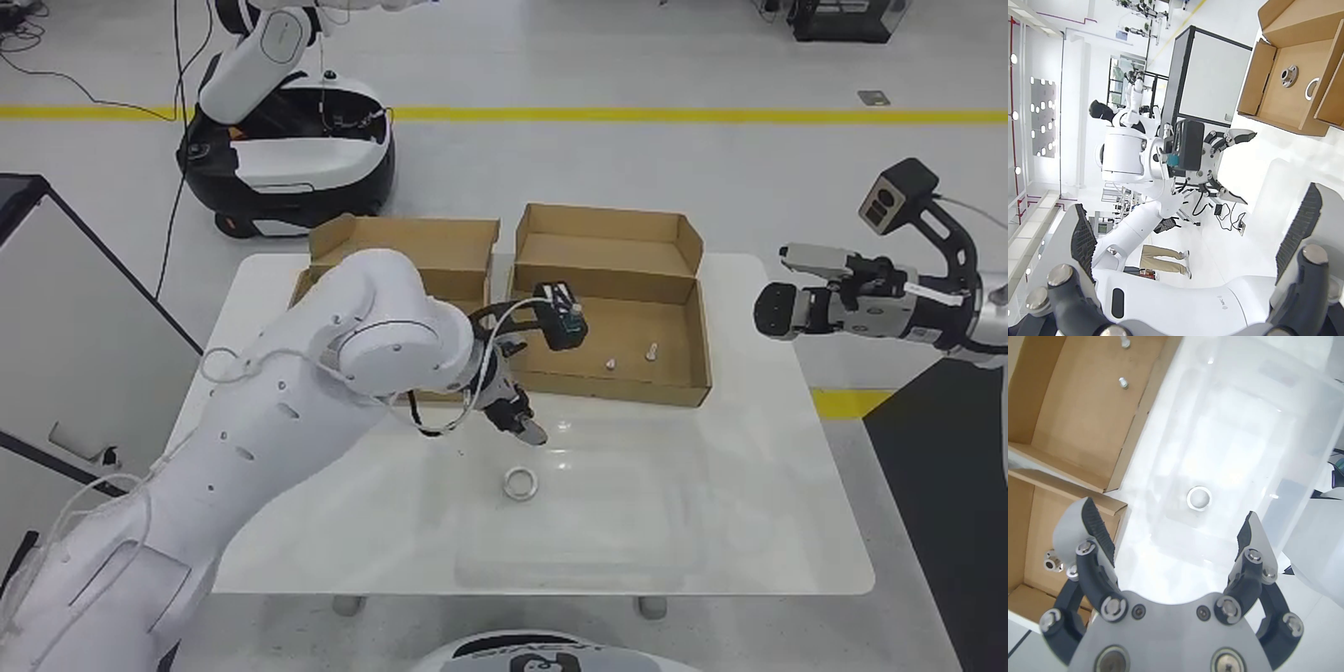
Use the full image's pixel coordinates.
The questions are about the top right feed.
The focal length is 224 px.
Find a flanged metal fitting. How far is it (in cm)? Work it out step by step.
Location: (1287, 75)
Opposite edges: (1284, 87), (1293, 65)
Span in pixels = sqrt((1293 - 1284)^2 + (87 - 65)^2) = 24 px
True span ≈ 5.8 cm
Depth = focal length * true span / span in pixels = 224 * 5.8 / 24 = 54.1 cm
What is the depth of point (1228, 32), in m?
2.606
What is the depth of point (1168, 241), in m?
4.414
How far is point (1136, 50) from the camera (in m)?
4.959
